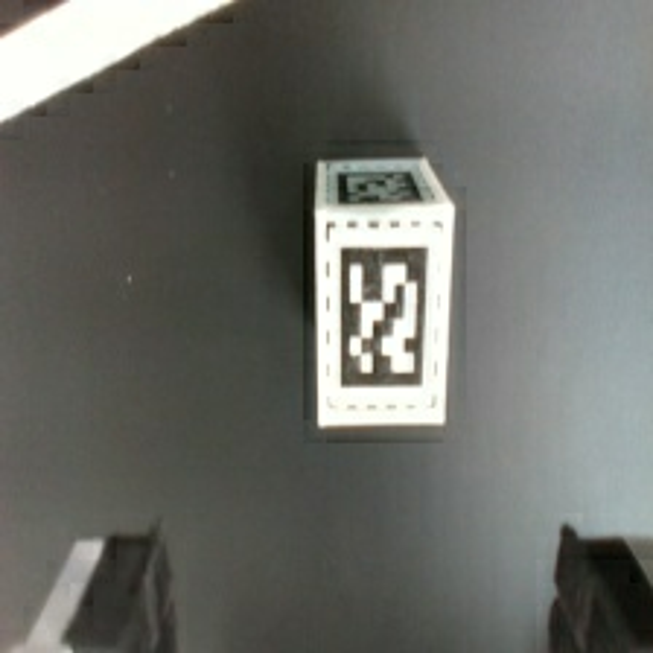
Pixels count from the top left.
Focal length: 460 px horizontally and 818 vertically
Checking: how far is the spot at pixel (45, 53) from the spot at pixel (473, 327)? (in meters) About 0.128 m
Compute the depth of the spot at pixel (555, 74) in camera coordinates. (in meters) About 0.125 m
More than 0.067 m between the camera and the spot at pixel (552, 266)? Yes
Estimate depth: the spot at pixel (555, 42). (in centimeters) About 12.3 cm
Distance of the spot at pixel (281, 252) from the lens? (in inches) About 5.3 in
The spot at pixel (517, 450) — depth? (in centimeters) About 14.8 cm
